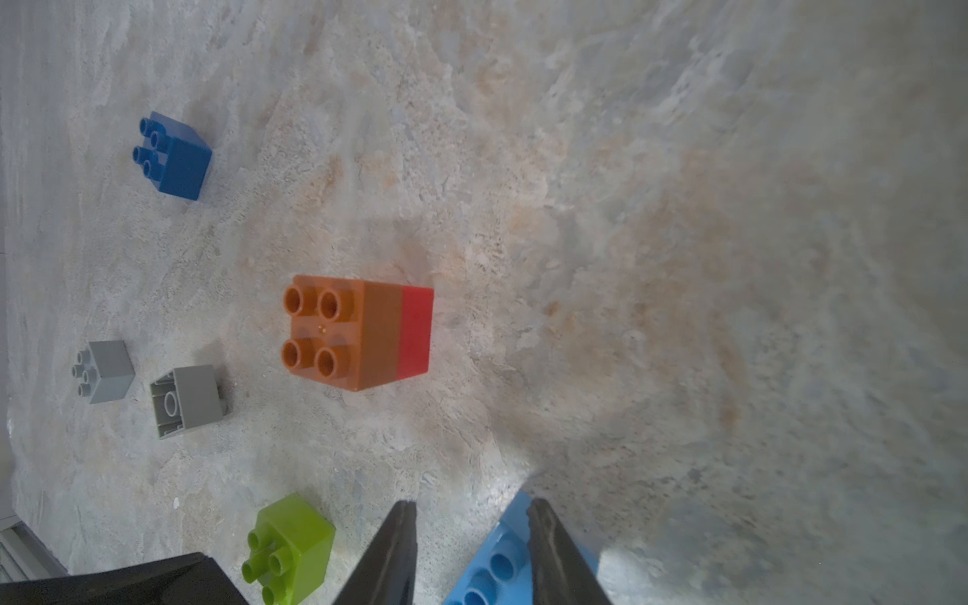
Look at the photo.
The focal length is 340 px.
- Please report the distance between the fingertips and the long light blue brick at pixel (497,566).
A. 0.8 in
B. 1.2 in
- A
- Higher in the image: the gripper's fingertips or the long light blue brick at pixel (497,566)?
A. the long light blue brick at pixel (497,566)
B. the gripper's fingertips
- B
